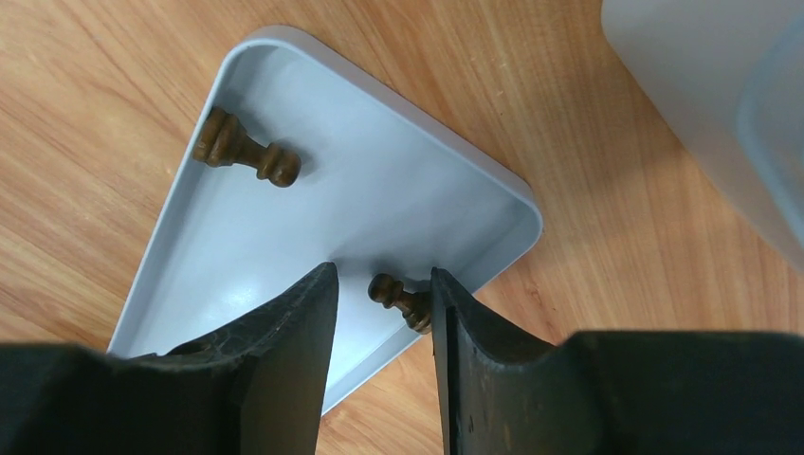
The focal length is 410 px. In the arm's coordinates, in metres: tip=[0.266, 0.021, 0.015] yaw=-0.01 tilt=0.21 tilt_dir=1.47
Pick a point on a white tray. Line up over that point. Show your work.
White tray: pixel (400, 204)
Where the gripper would land: (381, 274)
Error right in the image ≈ 0.007 m
Error up in the image ≈ 0.030 m
Image right, in the arm's axes = (cos(yaw), sin(yaw)) = (cos(-0.01), sin(-0.01)) = (1.000, -0.010)
Image up, in the arm's axes = (-sin(yaw), cos(yaw)) = (0.010, 1.000)
Move = error right × image right + error up × image up = 0.007 × (1.000, -0.010) + 0.030 × (0.010, 1.000) = (0.007, 0.030) m
New position = tip + move = (0.266, 0.021) + (0.007, 0.030) = (0.273, 0.051) m
Distance to move = √(0.007² + 0.030²) = 0.031 m
Lined up before the move (within 0.02 m)? 0.031 ≥ 0.02, so no
